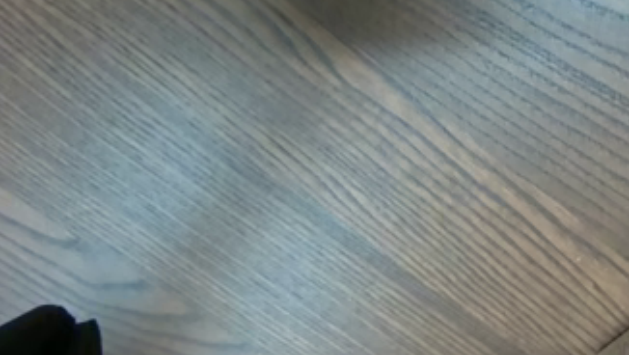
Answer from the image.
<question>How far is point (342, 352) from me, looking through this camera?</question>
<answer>13.2in</answer>
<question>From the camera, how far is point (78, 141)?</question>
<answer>11.7in</answer>
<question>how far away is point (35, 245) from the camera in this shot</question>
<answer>13.0in</answer>
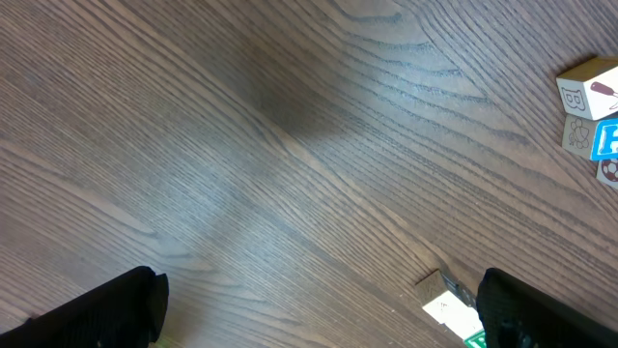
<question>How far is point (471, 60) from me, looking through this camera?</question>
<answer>9.1in</answer>
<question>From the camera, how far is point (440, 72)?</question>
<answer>9.3in</answer>
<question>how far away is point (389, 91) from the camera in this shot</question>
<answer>9.6in</answer>
